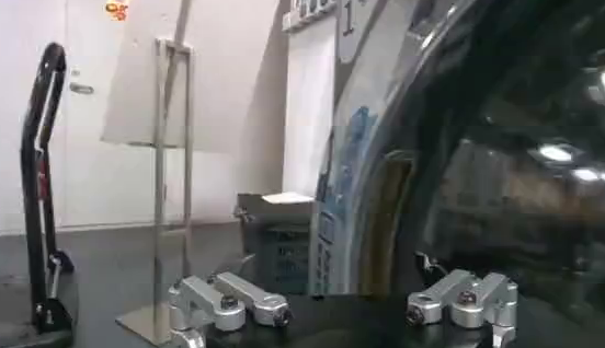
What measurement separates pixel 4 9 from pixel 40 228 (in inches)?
107.96

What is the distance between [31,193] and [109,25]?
269.7 cm

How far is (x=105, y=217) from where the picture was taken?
3096 millimetres

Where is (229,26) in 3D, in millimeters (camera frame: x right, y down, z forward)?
(-307, -625, 1559)

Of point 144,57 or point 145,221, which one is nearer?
point 144,57

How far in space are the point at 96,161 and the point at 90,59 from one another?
82.5cm

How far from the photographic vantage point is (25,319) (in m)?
0.960

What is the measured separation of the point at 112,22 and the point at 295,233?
2.611 meters

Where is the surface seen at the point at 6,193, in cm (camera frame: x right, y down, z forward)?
(-223.0, 14.5, 282.4)

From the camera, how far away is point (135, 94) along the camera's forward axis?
54.55 inches

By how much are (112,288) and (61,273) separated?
514 millimetres

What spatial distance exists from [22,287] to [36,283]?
366 millimetres

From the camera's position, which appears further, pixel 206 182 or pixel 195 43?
pixel 206 182

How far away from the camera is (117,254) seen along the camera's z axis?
92.73 inches

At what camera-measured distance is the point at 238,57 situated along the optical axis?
5.347 feet

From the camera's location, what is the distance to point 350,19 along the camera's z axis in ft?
1.196

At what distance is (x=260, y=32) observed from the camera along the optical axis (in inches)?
65.14

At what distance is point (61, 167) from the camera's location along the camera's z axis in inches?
116.41

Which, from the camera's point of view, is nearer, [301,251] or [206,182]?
[301,251]

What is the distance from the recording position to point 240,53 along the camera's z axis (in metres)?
1.625

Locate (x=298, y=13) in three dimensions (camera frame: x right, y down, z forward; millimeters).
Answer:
(-19, -912, 2069)
